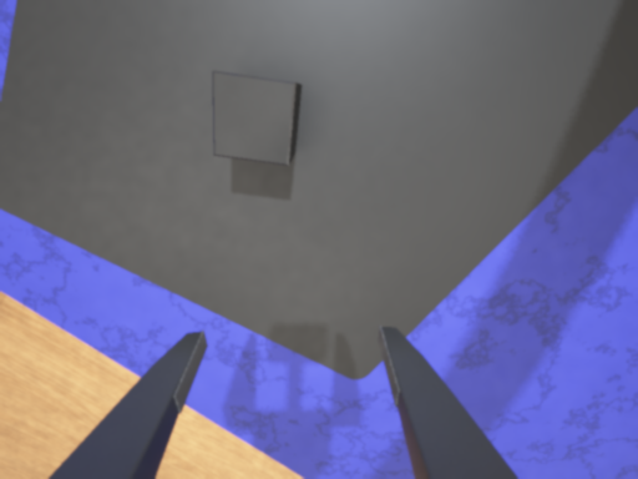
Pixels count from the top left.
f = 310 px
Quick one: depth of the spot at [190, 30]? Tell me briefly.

Approximately 8.2 in.

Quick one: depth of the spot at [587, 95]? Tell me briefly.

Approximately 8.6 in.

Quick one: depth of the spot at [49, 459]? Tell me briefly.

Approximately 72.2 in.

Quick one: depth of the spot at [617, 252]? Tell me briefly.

Approximately 10.7 in.

